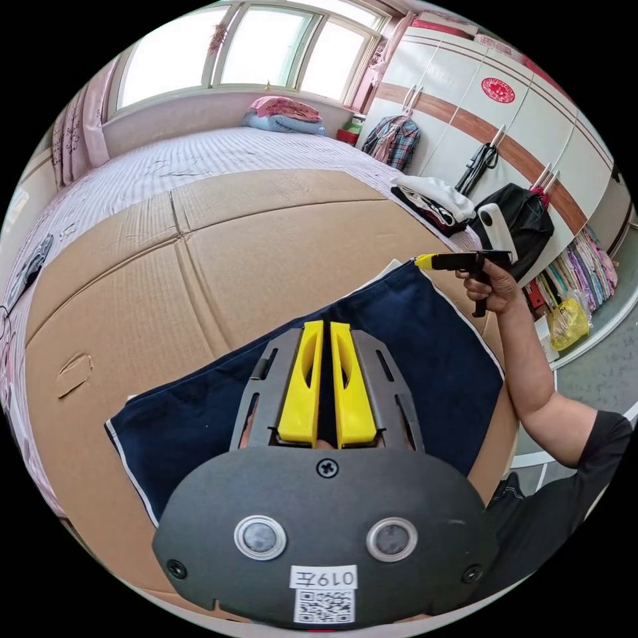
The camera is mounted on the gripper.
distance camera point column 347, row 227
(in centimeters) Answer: 56cm
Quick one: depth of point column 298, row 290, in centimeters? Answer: 38cm
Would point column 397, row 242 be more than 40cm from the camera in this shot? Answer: yes
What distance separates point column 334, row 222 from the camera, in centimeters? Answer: 56cm
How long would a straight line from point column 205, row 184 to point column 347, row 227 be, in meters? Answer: 0.58m
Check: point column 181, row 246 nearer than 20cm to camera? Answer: no
